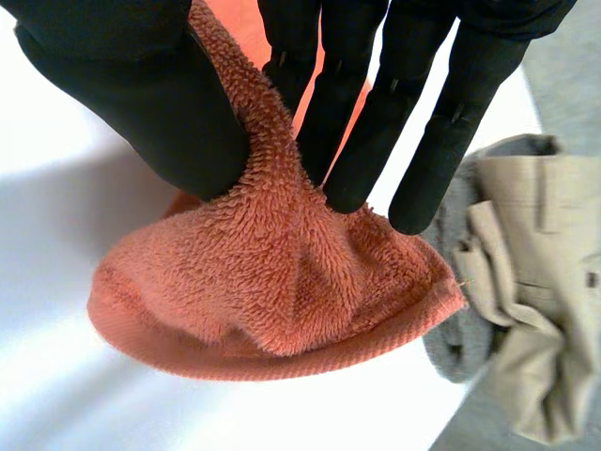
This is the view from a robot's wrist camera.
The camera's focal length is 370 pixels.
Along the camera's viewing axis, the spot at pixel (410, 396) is 33.0 centimetres out.
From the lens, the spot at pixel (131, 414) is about 20.2 centimetres away.
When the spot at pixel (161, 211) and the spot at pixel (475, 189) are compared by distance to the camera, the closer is the spot at pixel (161, 211).
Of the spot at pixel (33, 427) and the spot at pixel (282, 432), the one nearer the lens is the spot at pixel (33, 427).
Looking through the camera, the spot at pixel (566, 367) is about 28.7 centimetres away.
